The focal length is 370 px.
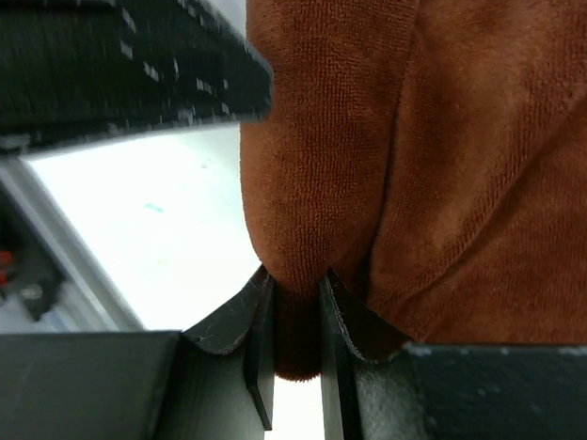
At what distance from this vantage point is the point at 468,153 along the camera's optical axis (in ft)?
0.42

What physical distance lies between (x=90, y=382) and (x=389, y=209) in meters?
0.12

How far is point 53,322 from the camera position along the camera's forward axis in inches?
13.24

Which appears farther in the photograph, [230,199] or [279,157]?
[230,199]

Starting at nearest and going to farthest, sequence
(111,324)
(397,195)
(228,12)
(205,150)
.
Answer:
(397,195) < (228,12) < (205,150) < (111,324)

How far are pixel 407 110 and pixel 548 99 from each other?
0.04 metres

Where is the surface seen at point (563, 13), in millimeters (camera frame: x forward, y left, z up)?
(107, -79, 61)

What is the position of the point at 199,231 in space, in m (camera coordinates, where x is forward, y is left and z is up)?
(0.224, 0.056, -0.007)

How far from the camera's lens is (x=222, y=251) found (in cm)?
21.8

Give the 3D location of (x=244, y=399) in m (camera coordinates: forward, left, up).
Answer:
(0.066, 0.009, -0.032)

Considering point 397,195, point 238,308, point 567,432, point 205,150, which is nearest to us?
point 567,432

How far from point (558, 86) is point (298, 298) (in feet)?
0.34

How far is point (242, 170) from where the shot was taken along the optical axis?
0.13 m

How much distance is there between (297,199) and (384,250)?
4.7cm

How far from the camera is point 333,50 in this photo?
0.11 m

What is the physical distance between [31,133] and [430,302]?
0.438ft

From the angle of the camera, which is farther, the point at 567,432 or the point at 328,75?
the point at 328,75

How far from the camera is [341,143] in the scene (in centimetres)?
11.9

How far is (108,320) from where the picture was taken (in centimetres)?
28.7

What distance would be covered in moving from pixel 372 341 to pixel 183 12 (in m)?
0.07

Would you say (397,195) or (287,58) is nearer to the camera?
(287,58)

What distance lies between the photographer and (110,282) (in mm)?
284

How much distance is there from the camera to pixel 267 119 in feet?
0.39
